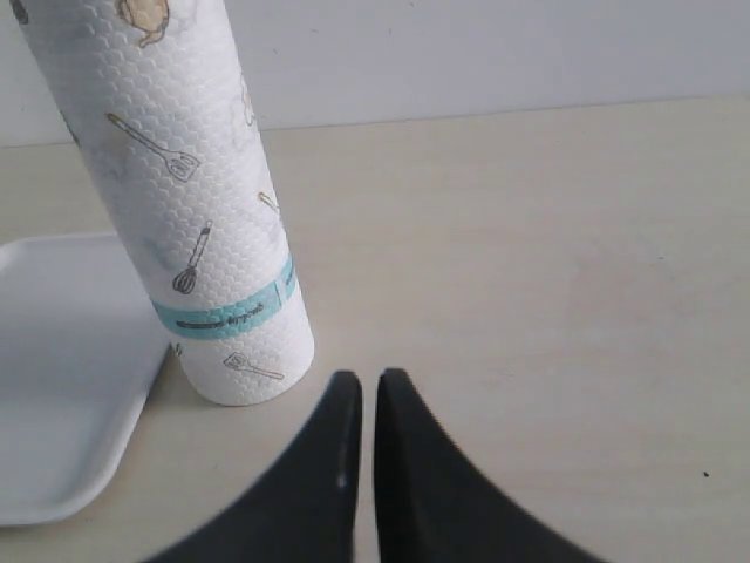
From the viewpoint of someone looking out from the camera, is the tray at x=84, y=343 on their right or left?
Left
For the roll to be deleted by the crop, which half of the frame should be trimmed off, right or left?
Left
